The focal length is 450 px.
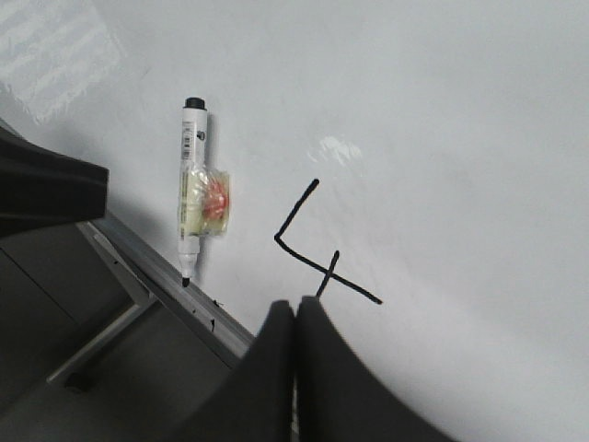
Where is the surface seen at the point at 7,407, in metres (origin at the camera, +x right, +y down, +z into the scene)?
(-0.750, 0.507, 1.170)

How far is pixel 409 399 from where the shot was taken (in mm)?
245

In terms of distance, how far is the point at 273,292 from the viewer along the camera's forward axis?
0.975ft

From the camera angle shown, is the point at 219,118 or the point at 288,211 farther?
the point at 219,118

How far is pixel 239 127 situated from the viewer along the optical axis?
0.310m

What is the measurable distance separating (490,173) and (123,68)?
1.012ft

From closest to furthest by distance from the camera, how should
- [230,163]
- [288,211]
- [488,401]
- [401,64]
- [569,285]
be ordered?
[569,285], [488,401], [401,64], [288,211], [230,163]

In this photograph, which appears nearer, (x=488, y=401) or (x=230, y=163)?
(x=488, y=401)

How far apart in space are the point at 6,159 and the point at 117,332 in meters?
1.149

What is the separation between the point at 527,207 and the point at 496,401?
94 millimetres

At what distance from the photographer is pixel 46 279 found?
103.7 cm

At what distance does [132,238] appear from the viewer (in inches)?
14.95

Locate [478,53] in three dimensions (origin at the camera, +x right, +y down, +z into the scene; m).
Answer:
(0.087, -0.076, 0.220)

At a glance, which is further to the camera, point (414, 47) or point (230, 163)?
point (230, 163)

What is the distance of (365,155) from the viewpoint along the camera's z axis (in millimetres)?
256

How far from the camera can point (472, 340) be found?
22.5 centimetres

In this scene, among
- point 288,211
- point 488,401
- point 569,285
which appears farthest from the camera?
point 288,211

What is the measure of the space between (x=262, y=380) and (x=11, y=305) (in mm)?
1161

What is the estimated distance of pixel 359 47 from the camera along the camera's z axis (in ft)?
0.843

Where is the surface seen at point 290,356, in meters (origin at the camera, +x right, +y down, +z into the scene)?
(-0.001, 0.028, 0.088)

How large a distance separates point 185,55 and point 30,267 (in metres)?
0.849

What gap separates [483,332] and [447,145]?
0.094 metres

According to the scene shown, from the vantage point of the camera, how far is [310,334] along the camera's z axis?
93 mm
